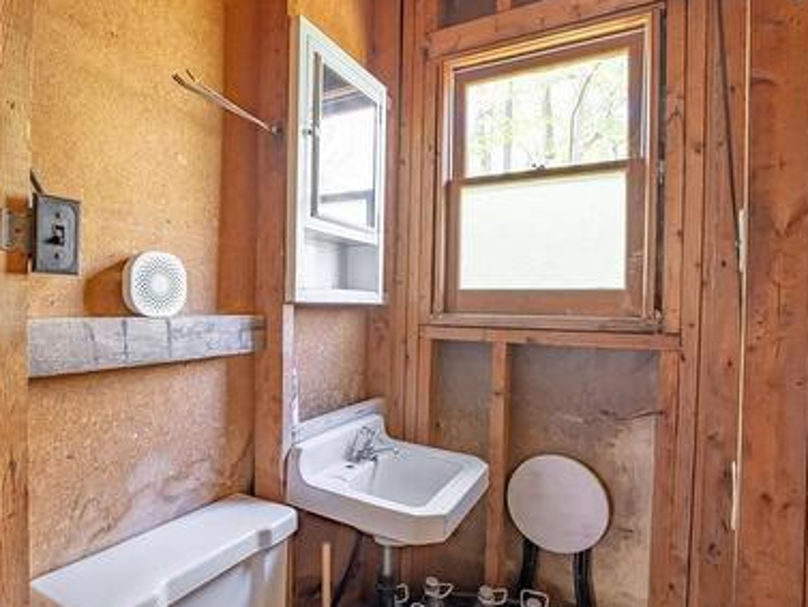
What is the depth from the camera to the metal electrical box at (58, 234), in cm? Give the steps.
Opposite edges: (57, 196), (54, 274)
Real span across the line of sight ≈ 14.1 cm
Apparent span = √((57 − 54)² + (274 − 196)²) = 78 px
Focal length ≈ 460 px
Depth = focal length × real span ÷ apparent span = 460 × 14.1 ÷ 78 = 83.2 cm
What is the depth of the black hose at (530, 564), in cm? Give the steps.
Opposite edges: (530, 540), (524, 589)
Real span across the line of sight ≈ 17.3 cm
Apparent span = √((530 − 524)² + (589 − 540)²) = 49 px
Depth = focal length × real span ÷ apparent span = 460 × 17.3 ÷ 49 = 162.4 cm
